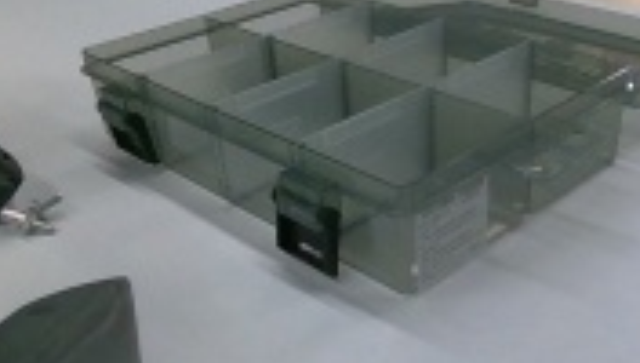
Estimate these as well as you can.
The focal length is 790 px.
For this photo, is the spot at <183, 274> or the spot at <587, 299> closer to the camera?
The spot at <587, 299>
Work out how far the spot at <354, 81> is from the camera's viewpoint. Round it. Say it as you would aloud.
Thirty-two centimetres
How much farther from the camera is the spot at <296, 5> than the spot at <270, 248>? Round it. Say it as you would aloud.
Thirteen centimetres
